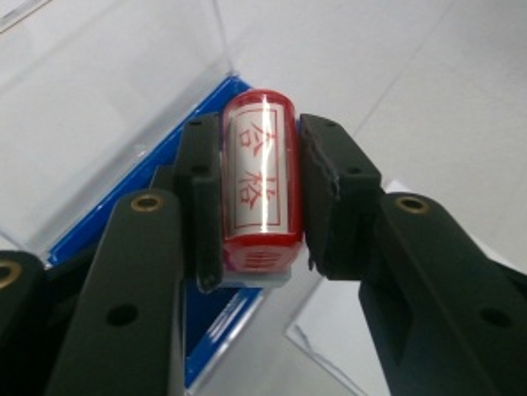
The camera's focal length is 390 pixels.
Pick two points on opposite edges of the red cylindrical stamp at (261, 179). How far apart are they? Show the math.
Physical size ~ 5.1 cm
Endpoints: (261, 89), (261, 270)
Size in the image = 270 - 89 = 181 px
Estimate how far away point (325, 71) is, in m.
0.239
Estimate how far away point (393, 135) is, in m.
0.226
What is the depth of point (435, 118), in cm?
23.4
